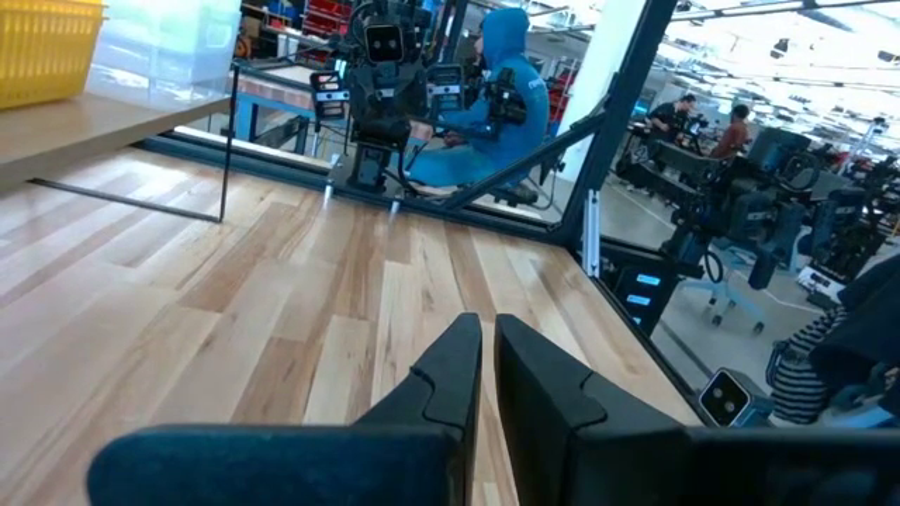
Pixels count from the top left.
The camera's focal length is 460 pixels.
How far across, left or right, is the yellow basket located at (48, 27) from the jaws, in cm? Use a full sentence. Compared with the fingertips, the yellow basket located at (48, 27) sits off to the side by 25.5 cm to the left.
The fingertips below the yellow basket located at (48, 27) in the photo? Yes.
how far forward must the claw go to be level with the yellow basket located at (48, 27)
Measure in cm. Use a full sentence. The approach-axis offset between the TCP and the yellow basket located at (48, 27) is 20.5 cm.
